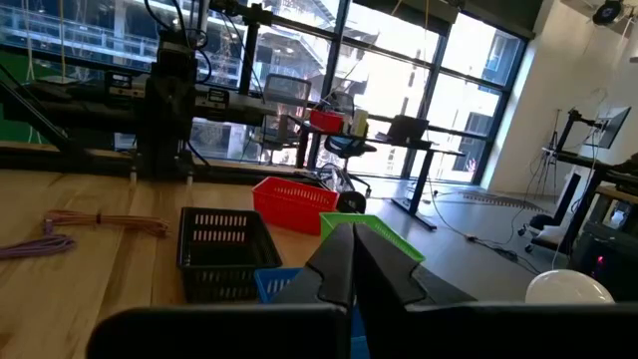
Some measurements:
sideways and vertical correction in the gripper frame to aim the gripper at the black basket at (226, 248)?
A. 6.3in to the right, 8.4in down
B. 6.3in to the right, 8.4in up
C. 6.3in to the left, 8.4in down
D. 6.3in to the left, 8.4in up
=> C
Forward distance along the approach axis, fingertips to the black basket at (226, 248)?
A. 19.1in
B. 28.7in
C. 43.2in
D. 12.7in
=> D
